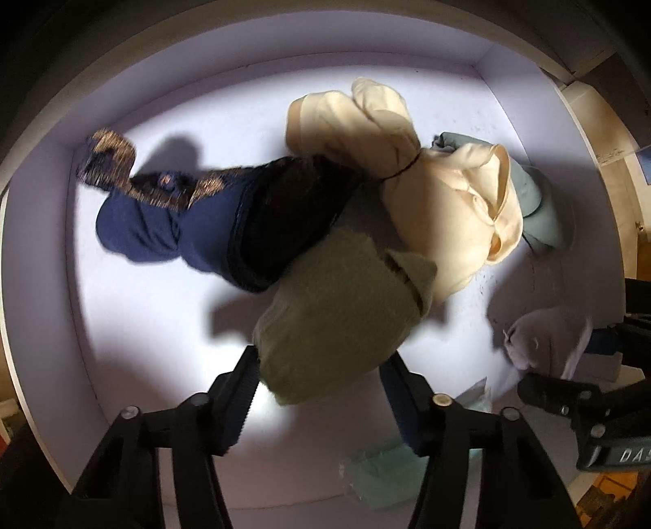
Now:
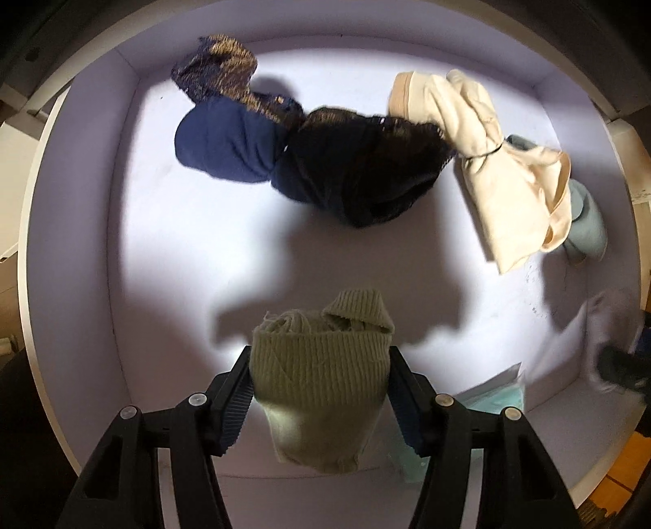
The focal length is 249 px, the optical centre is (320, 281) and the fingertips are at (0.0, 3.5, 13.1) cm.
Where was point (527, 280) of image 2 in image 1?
[481, 293]
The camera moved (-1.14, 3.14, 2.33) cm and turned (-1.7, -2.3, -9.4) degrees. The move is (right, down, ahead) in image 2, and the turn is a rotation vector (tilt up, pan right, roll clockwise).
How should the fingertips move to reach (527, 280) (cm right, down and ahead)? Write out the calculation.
Match in image 1: (481, 293)
Lens distortion: too large to triangulate
Estimated depth ≈ 16.2 cm
Right of the camera ≈ 18.1 cm
Down from the camera ≈ -0.1 cm
Offset = (right, down, depth) - fingertips = (18.1, -0.1, 16.2) - (0.0, 3.5, 13.1) = (18.1, -3.6, 3.1) cm
Between the fingers? no
